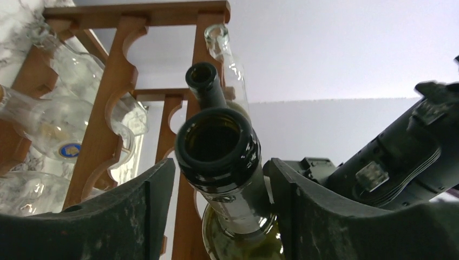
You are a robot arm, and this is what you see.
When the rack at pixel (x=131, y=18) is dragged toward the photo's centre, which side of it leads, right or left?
Right

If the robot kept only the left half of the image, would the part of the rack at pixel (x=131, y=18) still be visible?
Yes

